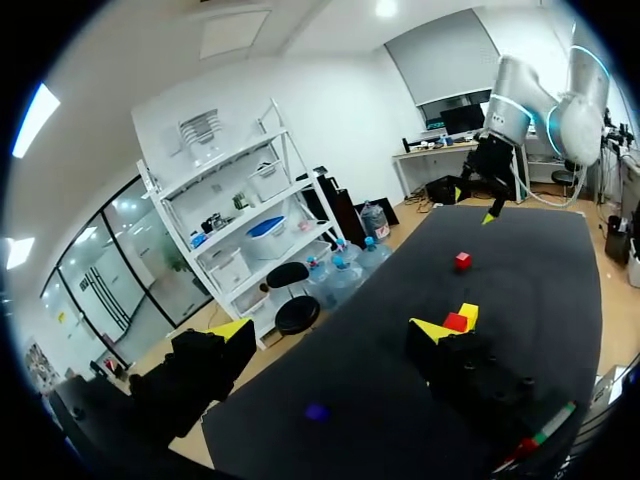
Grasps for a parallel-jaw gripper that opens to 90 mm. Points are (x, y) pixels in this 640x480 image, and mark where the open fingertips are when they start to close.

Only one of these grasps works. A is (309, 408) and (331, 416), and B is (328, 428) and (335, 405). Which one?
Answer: A

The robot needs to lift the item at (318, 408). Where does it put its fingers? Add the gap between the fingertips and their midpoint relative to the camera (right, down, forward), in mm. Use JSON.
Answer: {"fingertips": [[311, 424], [327, 403]], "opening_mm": 56, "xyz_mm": [-20, 323, 306]}

